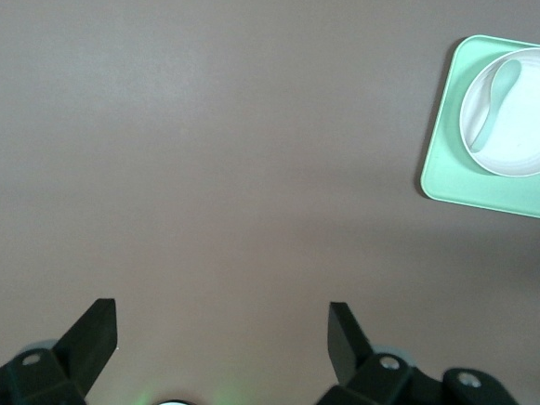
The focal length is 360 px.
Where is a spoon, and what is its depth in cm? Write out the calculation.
Location: (507, 72)
Edge pixels: (470, 149), (514, 59)
Apparent size = sqrt((514 - 470)^2 + (149 - 59)^2) = 100 px
Physical size: about 14.8 cm
Depth = focal length * physical size / apparent size = 360 * 14.8 / 100 = 53.3 cm
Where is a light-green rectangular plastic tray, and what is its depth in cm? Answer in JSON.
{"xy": [452, 177], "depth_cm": 59.9}
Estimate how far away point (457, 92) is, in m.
0.57
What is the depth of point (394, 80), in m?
0.58
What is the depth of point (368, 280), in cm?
64.1
